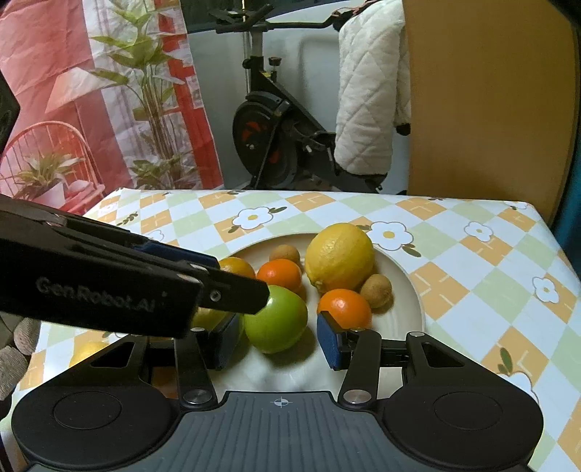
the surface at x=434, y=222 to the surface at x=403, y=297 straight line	152mm
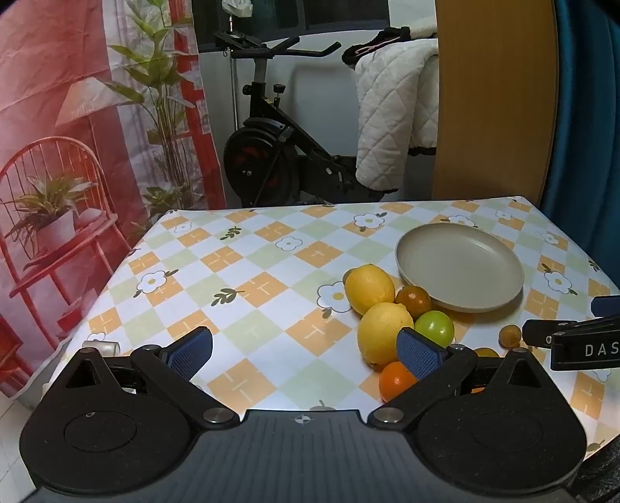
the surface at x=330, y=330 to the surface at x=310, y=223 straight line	251mm
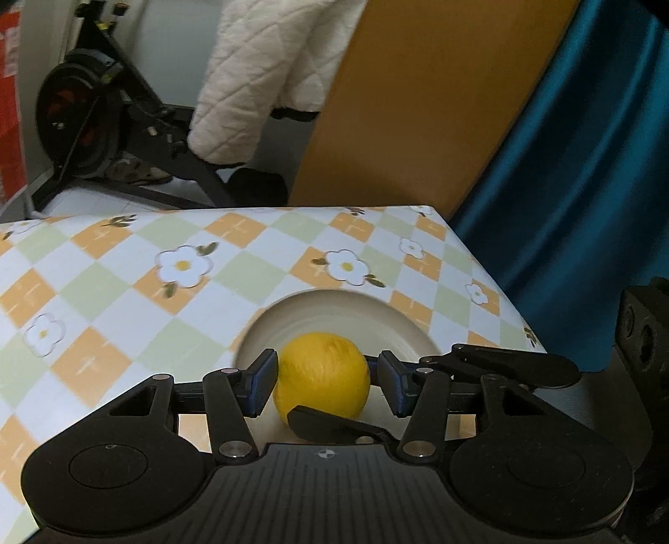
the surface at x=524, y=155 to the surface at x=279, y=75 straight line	489mm
